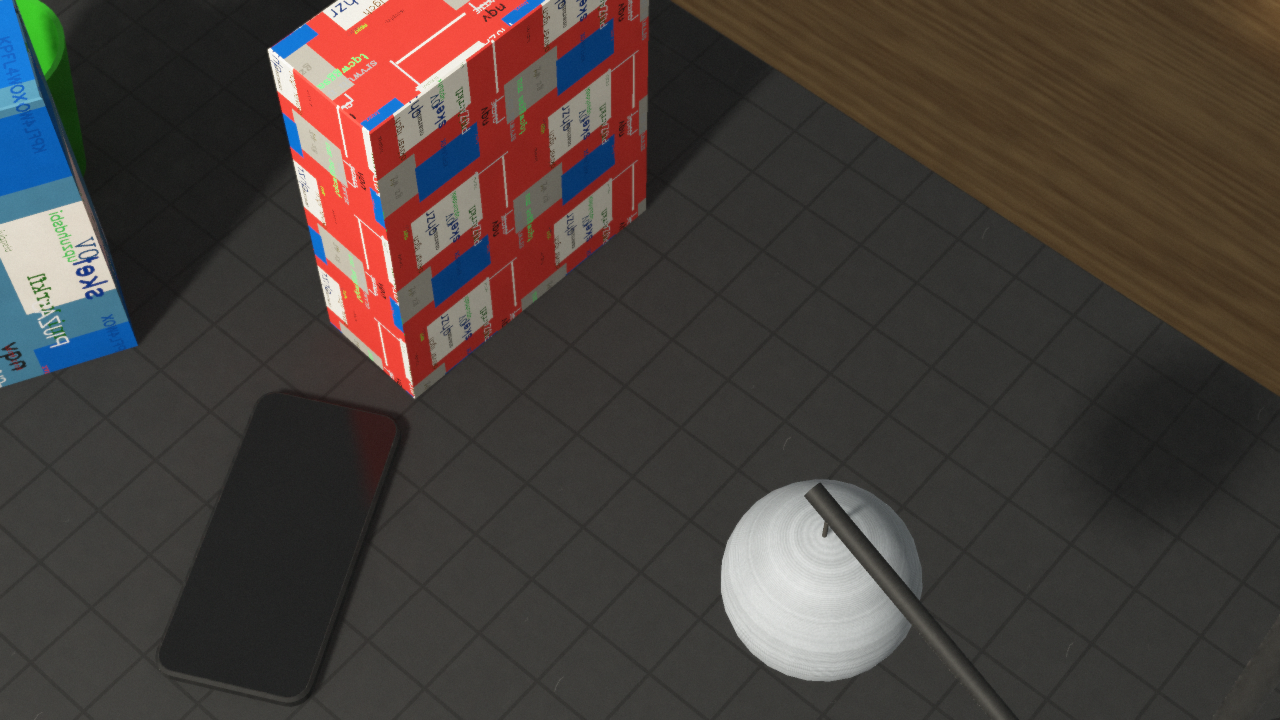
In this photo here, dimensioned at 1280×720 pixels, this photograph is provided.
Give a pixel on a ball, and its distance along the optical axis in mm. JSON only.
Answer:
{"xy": [816, 584], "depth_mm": 637}

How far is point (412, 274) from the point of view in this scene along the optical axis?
2.990 feet

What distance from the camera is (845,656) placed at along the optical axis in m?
0.646

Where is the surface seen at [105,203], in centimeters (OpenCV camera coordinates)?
(-27.9, -8.2, 105.3)

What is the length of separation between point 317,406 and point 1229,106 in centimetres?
146.7

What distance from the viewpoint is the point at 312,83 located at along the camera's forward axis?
826mm

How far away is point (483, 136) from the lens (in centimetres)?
88.1

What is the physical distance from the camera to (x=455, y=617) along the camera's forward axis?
93.0 cm

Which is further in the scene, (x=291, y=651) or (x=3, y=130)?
(x=291, y=651)

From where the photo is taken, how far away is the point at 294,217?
41.31 inches

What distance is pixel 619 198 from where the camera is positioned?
102.0 cm

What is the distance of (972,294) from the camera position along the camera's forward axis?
1026mm

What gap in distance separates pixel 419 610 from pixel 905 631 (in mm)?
335

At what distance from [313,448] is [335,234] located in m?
0.111

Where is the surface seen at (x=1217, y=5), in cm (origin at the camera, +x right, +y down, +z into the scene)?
(64.5, -39.6, 225.4)

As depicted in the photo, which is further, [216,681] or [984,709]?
[216,681]

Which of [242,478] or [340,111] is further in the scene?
[242,478]

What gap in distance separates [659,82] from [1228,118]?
1243 mm
